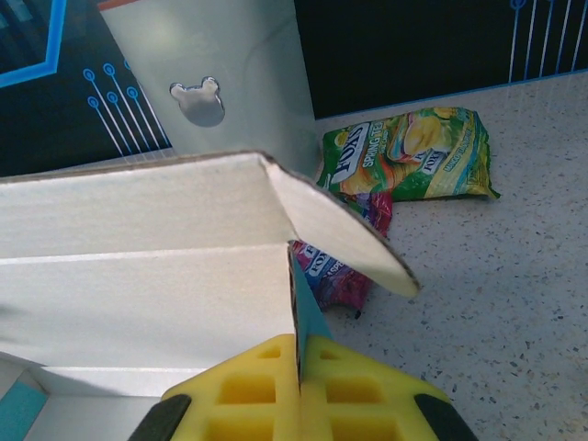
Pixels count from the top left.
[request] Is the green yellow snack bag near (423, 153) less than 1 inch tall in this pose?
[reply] No.
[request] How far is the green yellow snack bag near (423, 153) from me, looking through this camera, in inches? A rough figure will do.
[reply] The depth is 12 inches.
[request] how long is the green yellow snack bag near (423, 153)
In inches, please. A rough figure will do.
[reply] Around 6 inches long.
